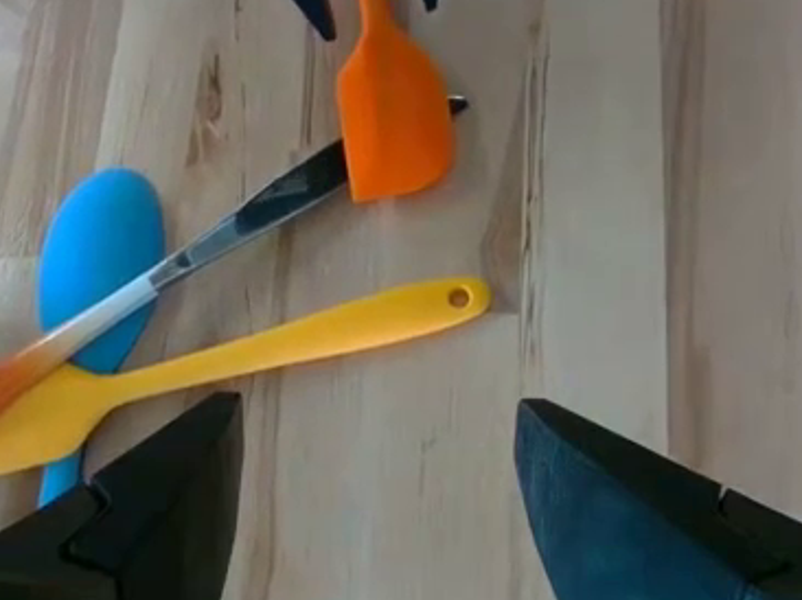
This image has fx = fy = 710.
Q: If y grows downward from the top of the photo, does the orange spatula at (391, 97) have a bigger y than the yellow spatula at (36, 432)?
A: no
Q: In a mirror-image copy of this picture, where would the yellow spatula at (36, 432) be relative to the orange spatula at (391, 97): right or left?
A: right
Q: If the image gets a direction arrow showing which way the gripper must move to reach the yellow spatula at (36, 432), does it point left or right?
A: left
